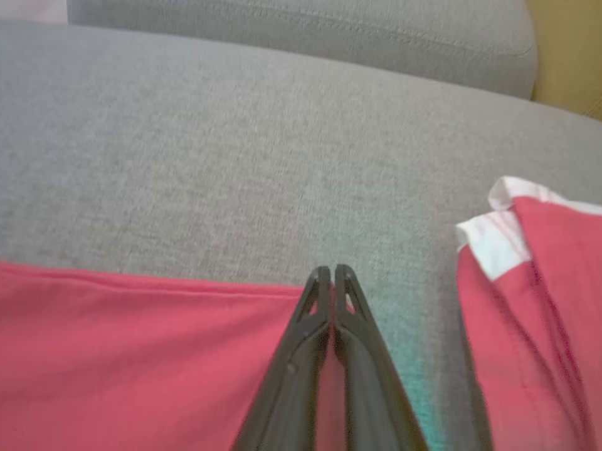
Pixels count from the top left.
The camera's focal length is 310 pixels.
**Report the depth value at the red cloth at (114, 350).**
Around 9.9 cm.

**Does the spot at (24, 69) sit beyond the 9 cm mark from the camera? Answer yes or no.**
Yes.

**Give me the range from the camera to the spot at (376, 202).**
Around 14.5 cm.

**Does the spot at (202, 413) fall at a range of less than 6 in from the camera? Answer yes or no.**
Yes.

